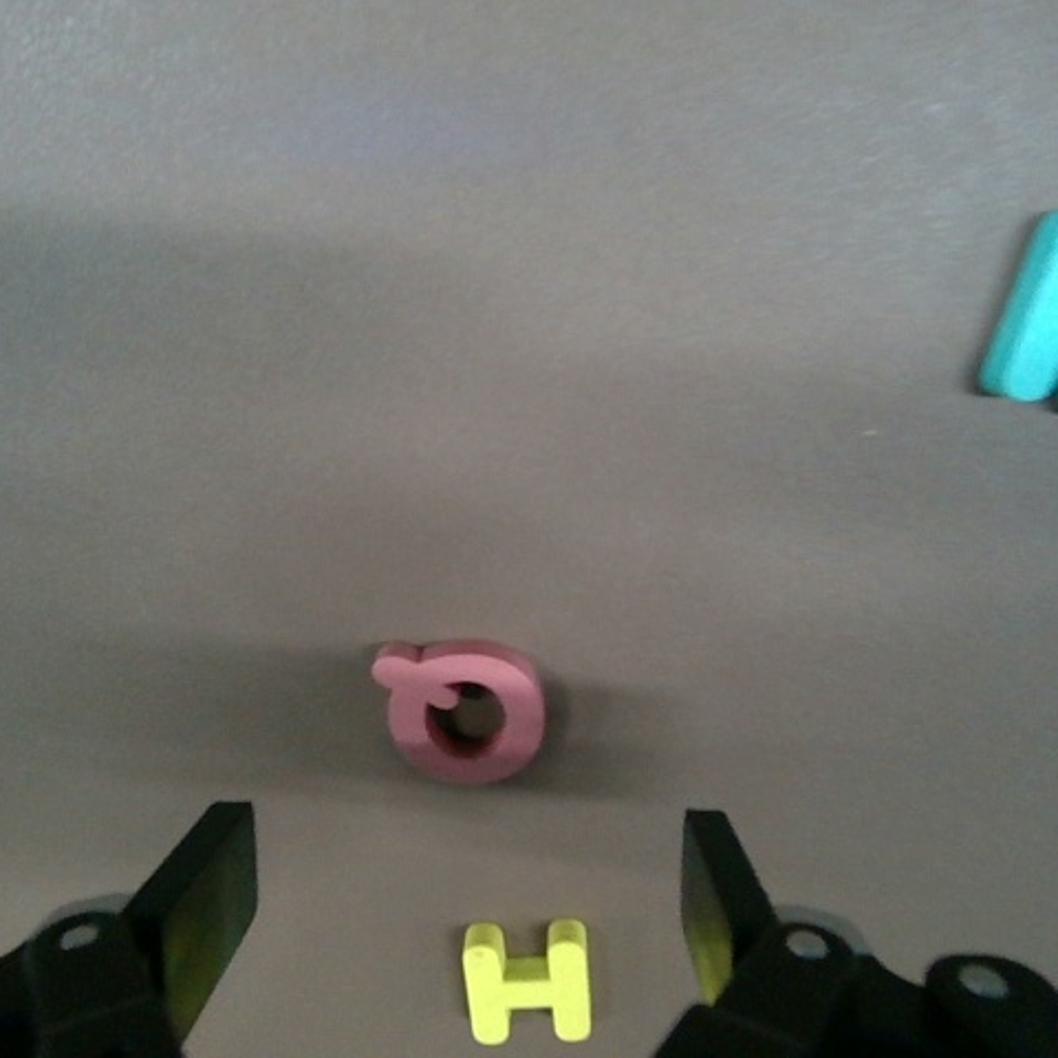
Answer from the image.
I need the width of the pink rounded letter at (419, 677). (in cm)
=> roughly 3 cm
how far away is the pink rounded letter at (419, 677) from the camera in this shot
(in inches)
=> That's 7 in.
